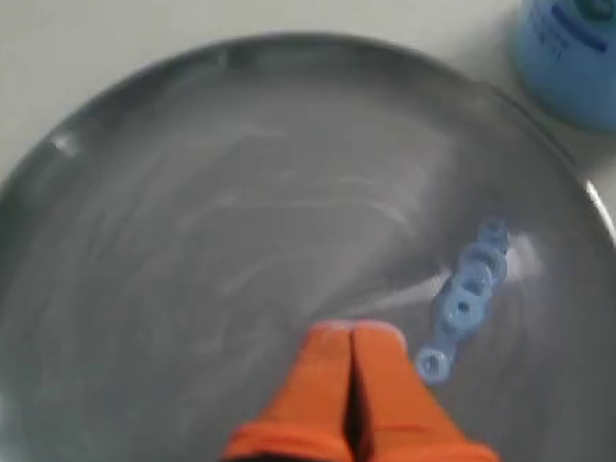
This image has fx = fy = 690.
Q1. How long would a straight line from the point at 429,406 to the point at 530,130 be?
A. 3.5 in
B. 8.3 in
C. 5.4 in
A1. B.

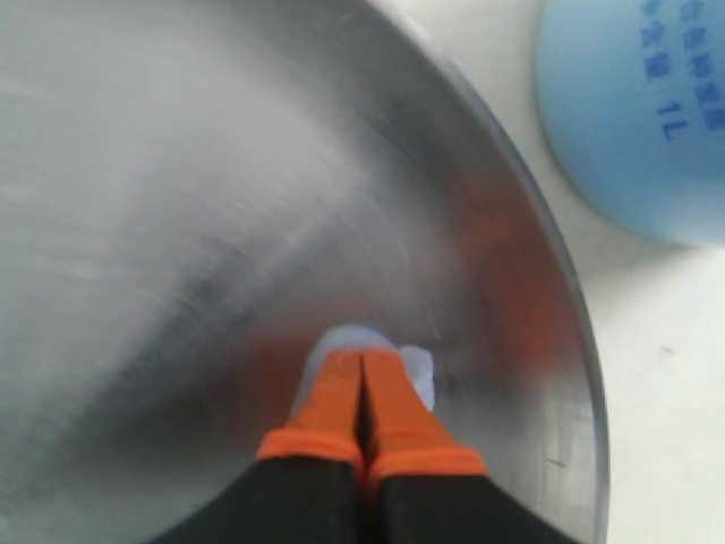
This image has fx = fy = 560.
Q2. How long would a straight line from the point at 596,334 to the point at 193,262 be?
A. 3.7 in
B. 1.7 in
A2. A.

